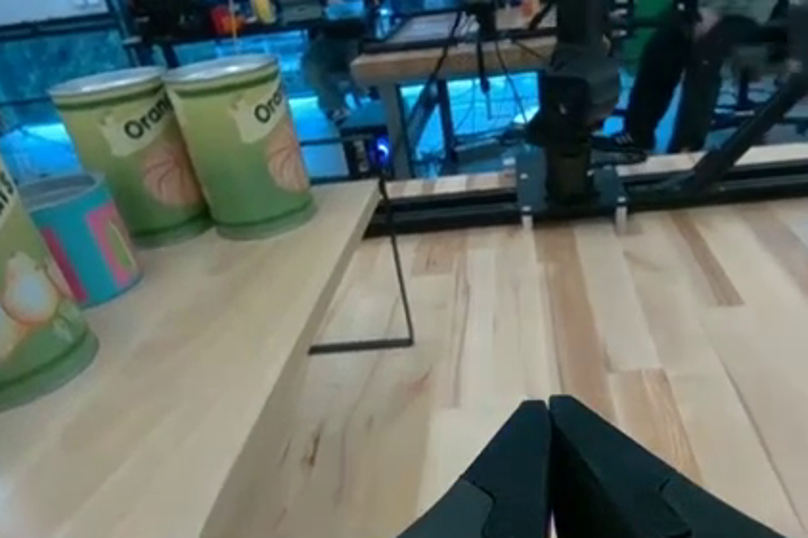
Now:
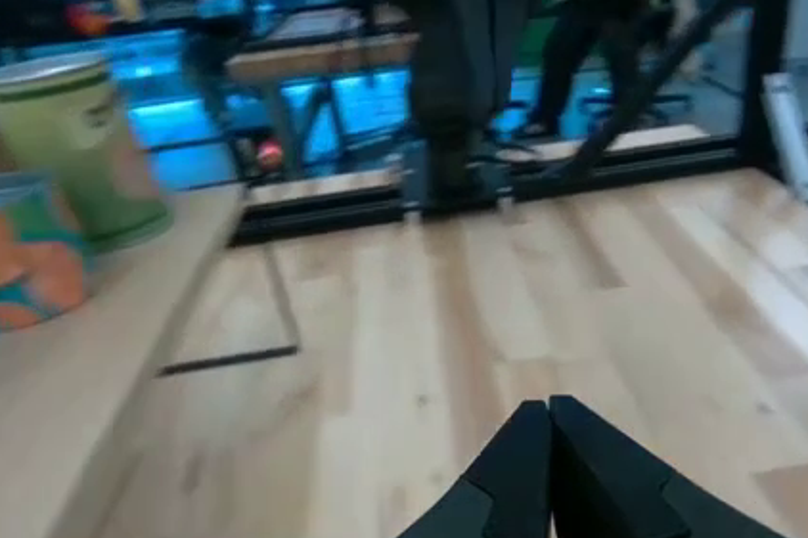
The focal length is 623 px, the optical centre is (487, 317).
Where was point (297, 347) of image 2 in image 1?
[412, 340]
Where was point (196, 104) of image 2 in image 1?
[314, 101]
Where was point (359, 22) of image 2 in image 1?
[476, 26]
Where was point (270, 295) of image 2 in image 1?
[388, 288]
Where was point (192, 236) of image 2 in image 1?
[334, 228]
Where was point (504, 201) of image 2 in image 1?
[620, 211]
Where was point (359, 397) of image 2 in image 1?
[469, 393]
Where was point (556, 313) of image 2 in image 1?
[670, 327]
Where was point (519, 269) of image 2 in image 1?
[633, 280]
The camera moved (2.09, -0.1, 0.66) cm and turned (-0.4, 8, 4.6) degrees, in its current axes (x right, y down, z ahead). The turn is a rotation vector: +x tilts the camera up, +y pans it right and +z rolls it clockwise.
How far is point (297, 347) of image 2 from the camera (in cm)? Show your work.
In image 1: (412, 340)
Lens distortion: small
Without the rotation = (412, 340) rotated by (0.4, -8, -4.6) degrees = (324, 346)
Disparity in x = 324 − 297 = 27 px
Pixels from centre = 324 − 487 = -163 px
Depth = (focal length × move right − pixels from centre × move ahead) / disparity = (623 × 2.09 − (-163) × 0.66) / 27 = (1302.07 − (-107.58)) / 27 = 1409.65 / 27 = 52.2 cm
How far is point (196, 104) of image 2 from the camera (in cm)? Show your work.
In image 1: (314, 101)
Lens distortion: small
Without the rotation = (314, 101) rotated by (0.4, -8, -4.6) degrees = (197, 104)
Disparity in x = 197 − 196 = 1 px, too small to triangulate
Estimated depth ≈ 359.0 cm
